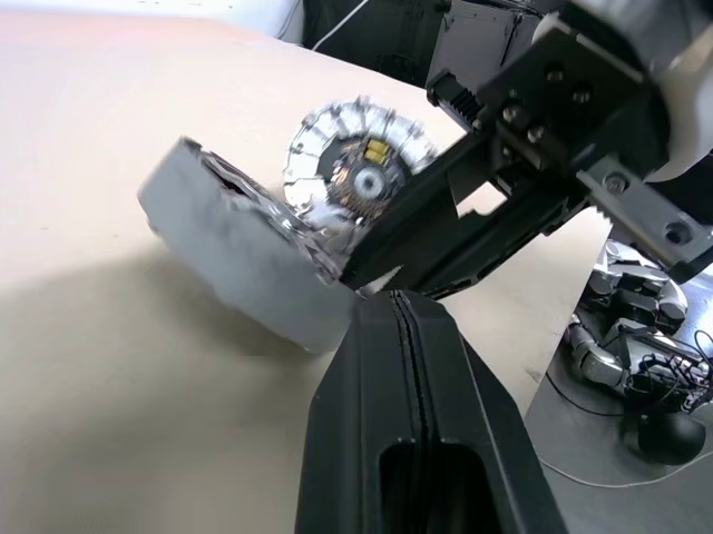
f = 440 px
point (402, 307) camera depth (meters) = 0.08
which farther the lid near (359, 167) vs point (654, 155) = lid near (359, 167)
range to point (306, 268) (meters) = 0.14
